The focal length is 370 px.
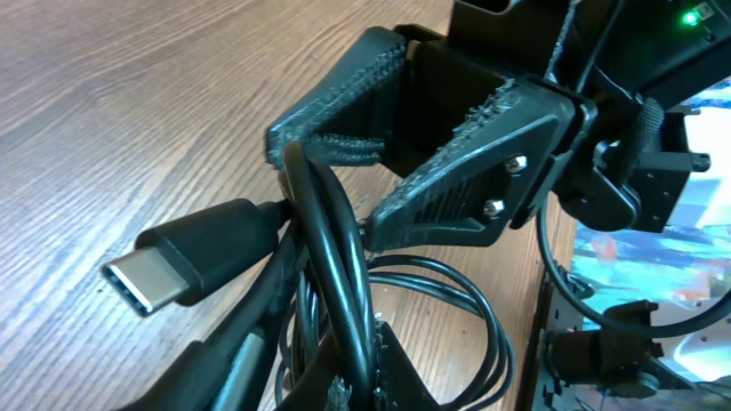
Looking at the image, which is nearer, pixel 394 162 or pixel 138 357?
pixel 394 162

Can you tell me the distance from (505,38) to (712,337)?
0.36 meters

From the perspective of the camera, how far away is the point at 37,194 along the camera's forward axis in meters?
0.29

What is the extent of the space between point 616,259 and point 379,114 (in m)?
1.14

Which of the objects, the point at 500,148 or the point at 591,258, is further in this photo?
the point at 591,258

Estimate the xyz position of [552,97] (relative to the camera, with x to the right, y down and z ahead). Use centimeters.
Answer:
(6.6, -3.8, 13.1)

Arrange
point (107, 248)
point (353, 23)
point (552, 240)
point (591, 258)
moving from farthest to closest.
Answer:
1. point (591, 258)
2. point (552, 240)
3. point (353, 23)
4. point (107, 248)

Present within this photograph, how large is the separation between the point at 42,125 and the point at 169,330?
0.21m

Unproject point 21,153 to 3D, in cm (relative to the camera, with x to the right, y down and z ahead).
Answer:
(-28.1, -4.3, 30.0)

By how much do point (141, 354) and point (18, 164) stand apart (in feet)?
0.60

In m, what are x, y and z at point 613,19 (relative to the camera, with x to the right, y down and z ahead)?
(0.109, -0.082, 0.161)

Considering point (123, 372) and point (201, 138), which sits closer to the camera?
point (123, 372)

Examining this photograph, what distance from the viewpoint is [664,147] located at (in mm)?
214

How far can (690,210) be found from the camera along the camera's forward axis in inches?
8.71

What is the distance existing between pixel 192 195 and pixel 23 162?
128 millimetres

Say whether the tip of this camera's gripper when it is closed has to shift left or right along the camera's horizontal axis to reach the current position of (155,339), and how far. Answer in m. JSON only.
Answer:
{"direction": "left", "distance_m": 0.171}

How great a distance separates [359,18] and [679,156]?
50.3 cm

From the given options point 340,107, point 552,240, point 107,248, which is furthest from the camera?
point 552,240

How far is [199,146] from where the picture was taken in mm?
378

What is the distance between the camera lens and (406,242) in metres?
0.13

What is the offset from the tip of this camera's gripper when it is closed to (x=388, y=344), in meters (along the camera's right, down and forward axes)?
(0.006, -0.005, -0.019)

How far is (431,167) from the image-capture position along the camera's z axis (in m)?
0.12

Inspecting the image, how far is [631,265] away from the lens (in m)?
1.04

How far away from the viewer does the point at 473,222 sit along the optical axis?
14.9 centimetres

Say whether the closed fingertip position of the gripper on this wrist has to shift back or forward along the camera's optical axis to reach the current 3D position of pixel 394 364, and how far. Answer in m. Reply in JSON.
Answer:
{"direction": "back", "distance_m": 0.027}

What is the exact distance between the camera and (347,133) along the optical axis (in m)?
0.16

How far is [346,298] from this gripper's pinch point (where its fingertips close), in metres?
0.03
